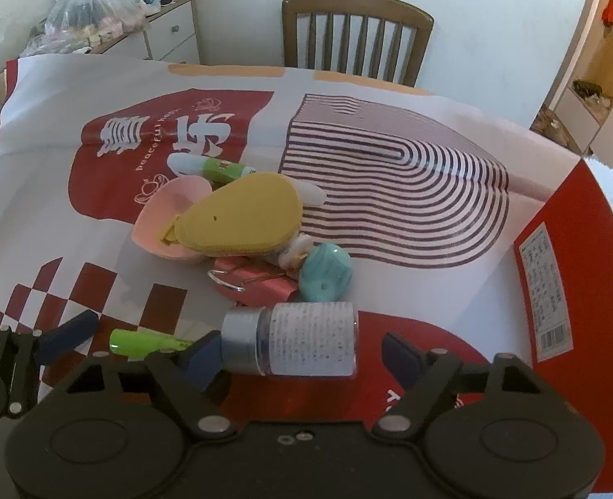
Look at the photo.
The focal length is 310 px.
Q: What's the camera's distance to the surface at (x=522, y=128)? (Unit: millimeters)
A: 334 mm.
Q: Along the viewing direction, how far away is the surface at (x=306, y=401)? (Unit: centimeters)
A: 15.6 cm.
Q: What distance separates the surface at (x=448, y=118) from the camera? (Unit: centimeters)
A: 31.7 cm.
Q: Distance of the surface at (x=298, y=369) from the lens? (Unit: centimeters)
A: 13.6 cm.
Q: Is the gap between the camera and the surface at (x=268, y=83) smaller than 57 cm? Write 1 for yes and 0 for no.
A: 1
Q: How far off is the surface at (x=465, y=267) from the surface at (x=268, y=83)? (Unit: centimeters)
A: 30.6 cm.
